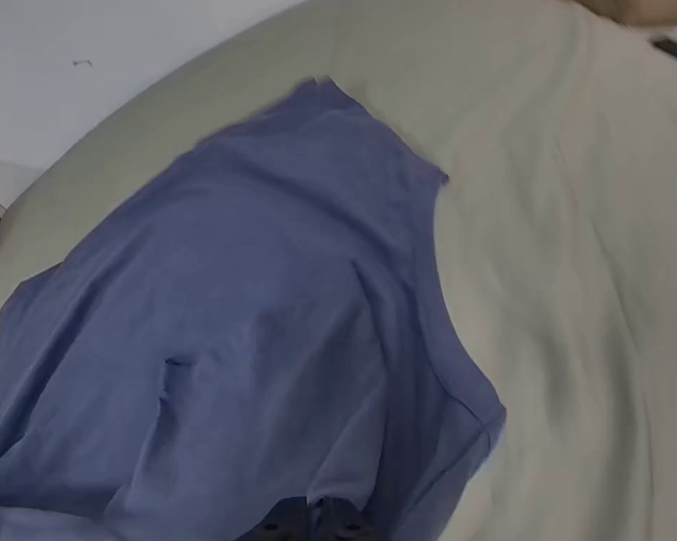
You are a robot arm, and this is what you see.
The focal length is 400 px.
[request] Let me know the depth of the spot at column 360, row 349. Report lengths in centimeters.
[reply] 23.8 centimeters.
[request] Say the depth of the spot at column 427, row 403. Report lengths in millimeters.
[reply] 201 millimeters.
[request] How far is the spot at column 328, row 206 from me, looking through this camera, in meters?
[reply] 0.313 meters.
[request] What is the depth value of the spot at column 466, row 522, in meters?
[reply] 0.161 meters.
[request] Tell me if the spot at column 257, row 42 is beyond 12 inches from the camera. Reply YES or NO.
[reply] YES.
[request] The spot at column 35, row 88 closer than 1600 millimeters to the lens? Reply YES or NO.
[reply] YES.
